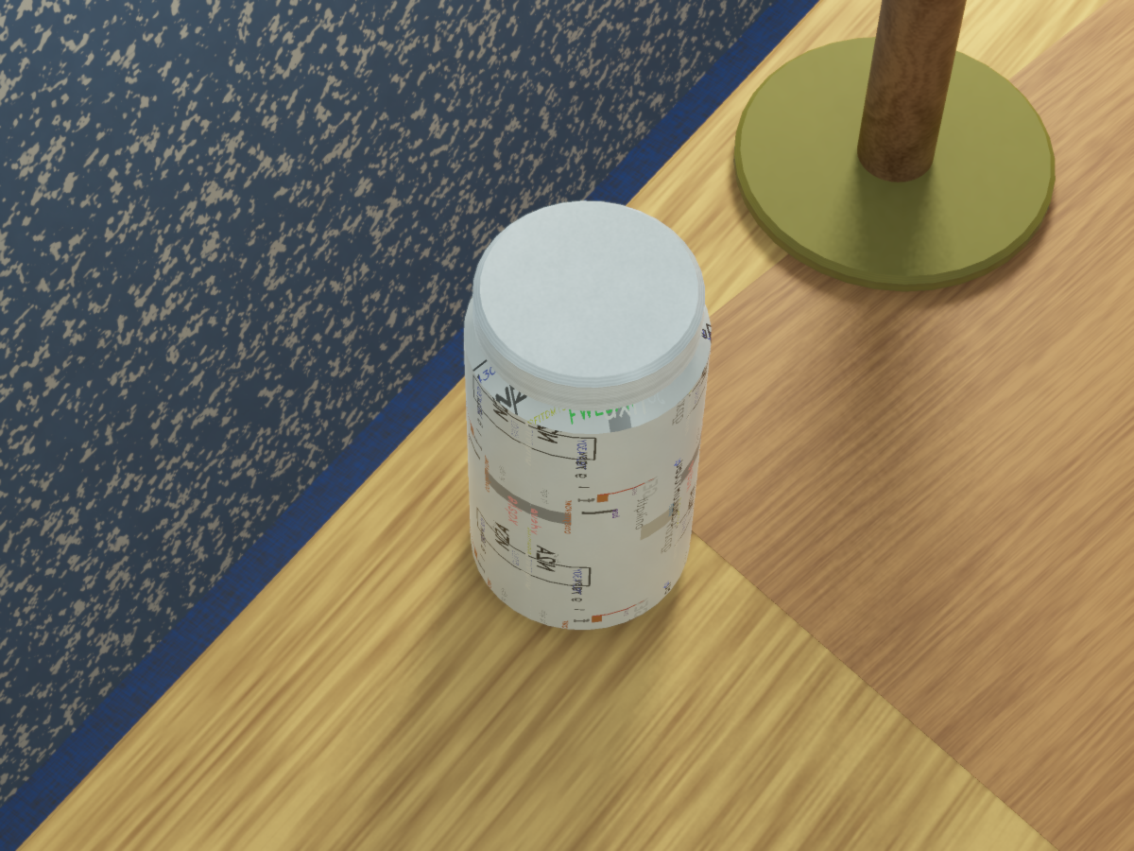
* **depth reading for the jar near (584, 412):** 26.7 inches
* **camera depth of the surface at (942, 20):** 31.5 inches
* **the jar near (584, 412)–the surface at (1042, 630) distance:** 7.3 inches
